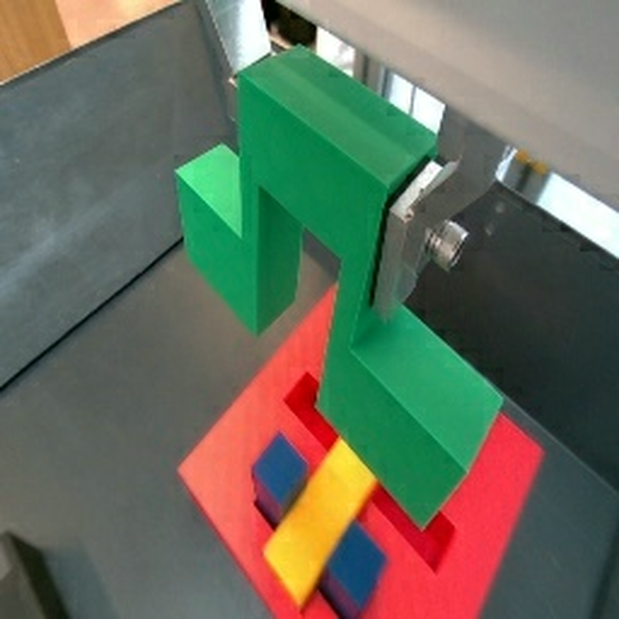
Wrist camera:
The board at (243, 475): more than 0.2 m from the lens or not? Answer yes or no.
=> yes
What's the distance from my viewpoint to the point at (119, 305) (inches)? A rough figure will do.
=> approximately 18 in
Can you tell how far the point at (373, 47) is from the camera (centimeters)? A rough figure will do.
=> approximately 8 cm
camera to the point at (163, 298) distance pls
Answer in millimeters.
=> approximately 473 mm
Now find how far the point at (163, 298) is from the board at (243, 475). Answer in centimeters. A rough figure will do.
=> approximately 23 cm
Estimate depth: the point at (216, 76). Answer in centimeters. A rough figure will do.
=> approximately 55 cm
